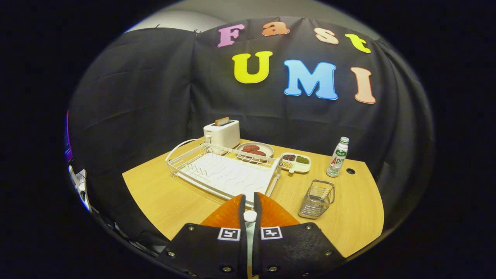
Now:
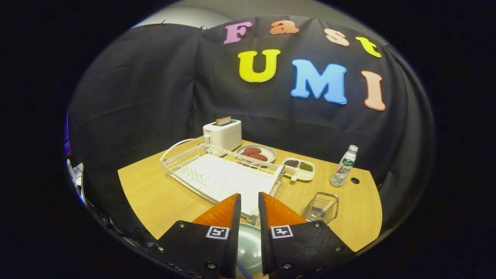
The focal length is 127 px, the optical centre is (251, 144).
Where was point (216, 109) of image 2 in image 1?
[213, 110]
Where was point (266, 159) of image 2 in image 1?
[264, 155]
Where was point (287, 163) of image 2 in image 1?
[284, 158]
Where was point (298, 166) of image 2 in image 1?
[295, 160]
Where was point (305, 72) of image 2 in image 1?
[297, 71]
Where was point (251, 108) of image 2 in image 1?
[247, 108]
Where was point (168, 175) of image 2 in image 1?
[173, 174]
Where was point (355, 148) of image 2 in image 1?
[347, 139]
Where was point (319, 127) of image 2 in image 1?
[312, 123]
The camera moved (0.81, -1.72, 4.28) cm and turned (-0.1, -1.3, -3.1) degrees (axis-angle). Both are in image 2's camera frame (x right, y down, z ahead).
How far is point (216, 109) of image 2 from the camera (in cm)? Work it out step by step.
In image 1: (213, 110)
Lens distortion: too large to triangulate
Depth by eye: about 92.9 cm
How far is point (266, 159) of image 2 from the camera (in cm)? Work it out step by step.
In image 1: (264, 155)
Lens distortion: small
With the camera's turn undone = (264, 155) rotated by (0.1, 1.3, 3.1) degrees = (266, 156)
Shift in y = 156 - 159 = -3 px, too small to triangulate
Depth by eye: about 60.1 cm
